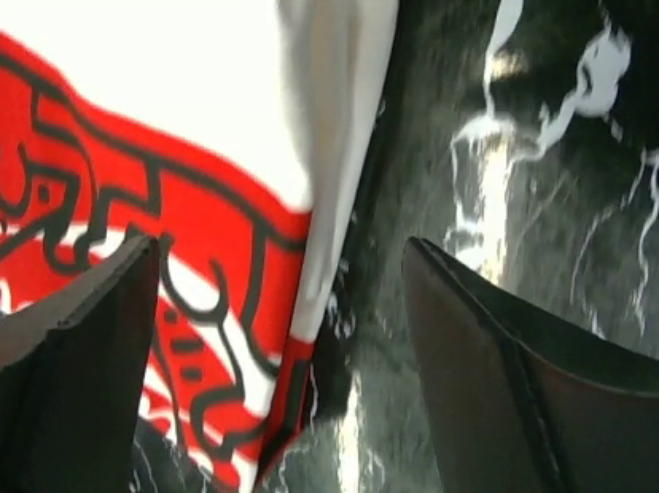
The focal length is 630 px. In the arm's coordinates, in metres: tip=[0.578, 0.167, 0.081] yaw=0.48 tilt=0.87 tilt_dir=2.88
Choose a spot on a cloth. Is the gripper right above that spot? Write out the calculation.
Cloth: at (169, 23)
Going straight down, the gripper lands at: (422, 176)
Error right in the picture: about -0.078 m
Error up in the picture: about 0.046 m
Picture right, in the arm's axes = (cos(yaw), sin(yaw)) = (cos(0.48), sin(0.48)) = (0.887, 0.462)
Picture up, in the arm's axes = (-sin(yaw), cos(yaw)) = (-0.462, 0.887)
Move = error right * picture right + error up * picture up = -0.078 * (0.887, 0.462) + 0.046 * (-0.462, 0.887) = (-0.090, 0.005) m
Target = tip + move = (0.578, 0.167) + (-0.090, 0.005) = (0.488, 0.172) m
Length of the move = sqrt((-0.090)^2 + 0.005^2) = 0.090 m
Lined up (within 0.02 m)? 0.090 >= 0.02, so no
